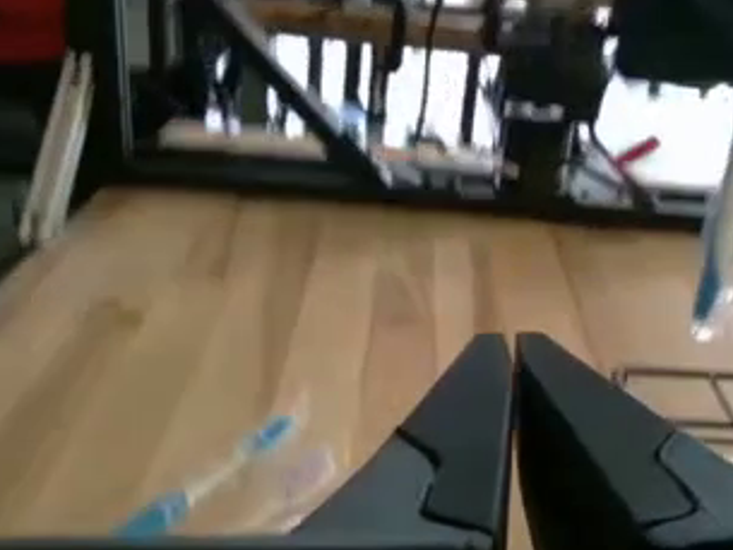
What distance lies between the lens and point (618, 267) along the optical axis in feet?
1.92

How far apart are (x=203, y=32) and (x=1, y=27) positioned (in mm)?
1592

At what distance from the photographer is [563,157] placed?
2.117 feet

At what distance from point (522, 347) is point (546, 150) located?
0.57 m

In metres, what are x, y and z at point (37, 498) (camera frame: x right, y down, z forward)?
(-0.139, 0.095, 0.354)

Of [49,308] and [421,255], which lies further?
[421,255]

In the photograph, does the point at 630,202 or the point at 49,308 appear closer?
the point at 49,308

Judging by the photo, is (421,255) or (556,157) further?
(556,157)

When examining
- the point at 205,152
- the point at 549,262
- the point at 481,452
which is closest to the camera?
the point at 481,452

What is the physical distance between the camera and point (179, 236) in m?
0.59

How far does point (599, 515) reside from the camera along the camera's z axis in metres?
0.07

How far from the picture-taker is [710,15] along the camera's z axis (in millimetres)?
260

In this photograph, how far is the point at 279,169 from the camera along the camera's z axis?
68.8cm

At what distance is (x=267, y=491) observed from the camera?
0.36 meters

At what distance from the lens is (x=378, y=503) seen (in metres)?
0.06

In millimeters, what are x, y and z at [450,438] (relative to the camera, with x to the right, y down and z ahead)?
(8, 15, 74)

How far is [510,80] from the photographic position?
1.976 ft

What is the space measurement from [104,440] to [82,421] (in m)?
0.02

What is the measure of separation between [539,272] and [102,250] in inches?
12.23

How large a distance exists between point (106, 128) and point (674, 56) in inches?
19.20

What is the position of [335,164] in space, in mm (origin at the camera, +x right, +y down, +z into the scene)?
(-25, -98, 695)

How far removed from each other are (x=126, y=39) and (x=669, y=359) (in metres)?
0.46

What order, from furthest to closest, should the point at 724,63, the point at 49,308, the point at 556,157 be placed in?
the point at 556,157 → the point at 49,308 → the point at 724,63
